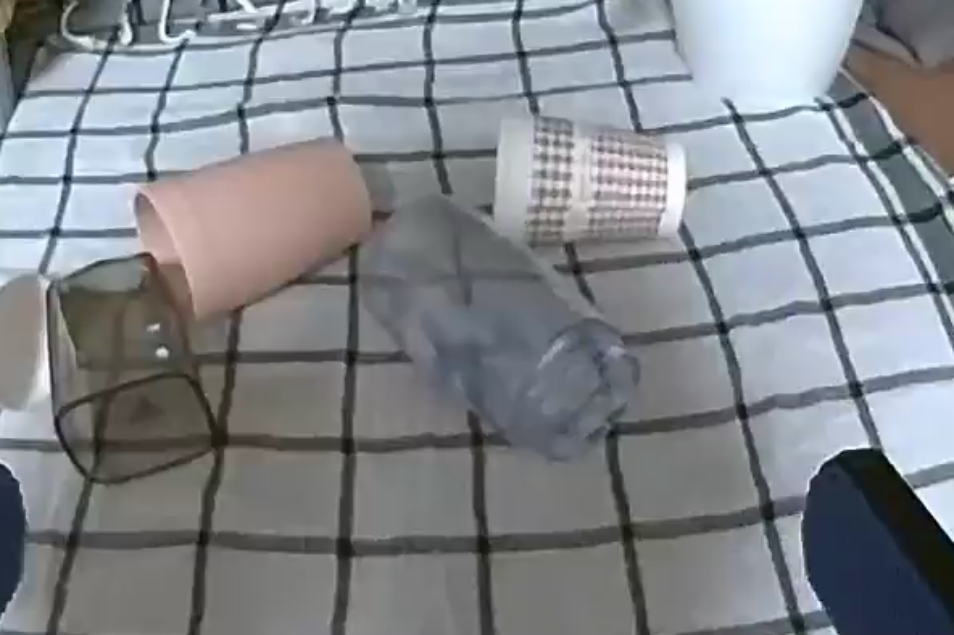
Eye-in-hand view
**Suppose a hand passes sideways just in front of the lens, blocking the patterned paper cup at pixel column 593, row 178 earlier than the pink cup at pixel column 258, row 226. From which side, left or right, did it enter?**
right

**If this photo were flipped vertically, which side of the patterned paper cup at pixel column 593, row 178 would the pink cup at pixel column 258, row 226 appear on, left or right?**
left

